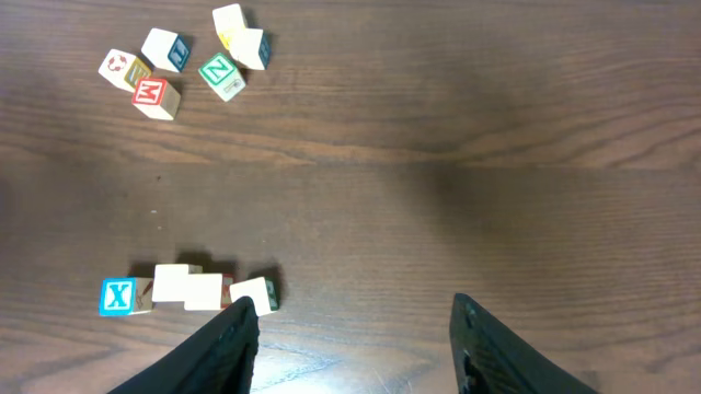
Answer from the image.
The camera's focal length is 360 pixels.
Based on the wrist camera, what up or down move of the end effector aligns it with the red-faced cube at [157, 96]? In cm, please. 1.5cm up
To center the gripper's aim on the green-faced cube at [220, 72], which vertical direction in the camera picture? up
Relative to my fingertips, how far to the side is the red-faced cube at [157, 96]? In cm, please. 19.1cm left
